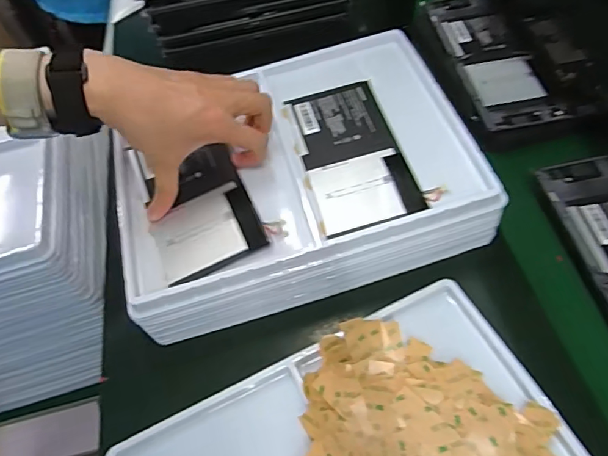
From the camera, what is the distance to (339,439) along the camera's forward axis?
36.1 centimetres

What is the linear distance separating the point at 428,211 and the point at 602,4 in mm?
487

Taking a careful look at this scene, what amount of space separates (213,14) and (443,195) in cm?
38.9

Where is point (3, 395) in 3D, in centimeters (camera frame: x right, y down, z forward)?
(-38.2, 21.2, 62.3)

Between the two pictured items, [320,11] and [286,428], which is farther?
[320,11]

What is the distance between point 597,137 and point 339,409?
382 millimetres

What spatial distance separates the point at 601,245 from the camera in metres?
0.429

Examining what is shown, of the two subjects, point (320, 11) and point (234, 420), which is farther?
point (320, 11)

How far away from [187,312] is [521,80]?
45.3 centimetres

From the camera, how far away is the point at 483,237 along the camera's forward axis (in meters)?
0.443

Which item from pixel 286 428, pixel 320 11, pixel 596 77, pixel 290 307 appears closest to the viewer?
pixel 286 428

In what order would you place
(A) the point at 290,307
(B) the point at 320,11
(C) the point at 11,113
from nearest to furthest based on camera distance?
(C) the point at 11,113 < (A) the point at 290,307 < (B) the point at 320,11

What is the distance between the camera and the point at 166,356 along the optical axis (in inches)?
17.35

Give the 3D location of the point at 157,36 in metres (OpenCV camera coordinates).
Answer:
(-0.188, -0.246, 0.626)

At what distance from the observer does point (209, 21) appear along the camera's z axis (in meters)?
0.619

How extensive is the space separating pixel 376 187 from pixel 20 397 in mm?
548

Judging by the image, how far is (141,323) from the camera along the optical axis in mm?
401

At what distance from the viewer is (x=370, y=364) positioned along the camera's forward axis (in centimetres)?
38.3

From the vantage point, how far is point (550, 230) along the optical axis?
0.462 m

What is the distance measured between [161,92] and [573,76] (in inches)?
18.24

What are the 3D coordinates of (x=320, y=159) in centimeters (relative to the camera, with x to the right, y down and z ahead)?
(1.6, -6.4, 45.1)

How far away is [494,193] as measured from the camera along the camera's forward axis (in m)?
0.401

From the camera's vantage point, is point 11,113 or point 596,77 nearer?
point 11,113
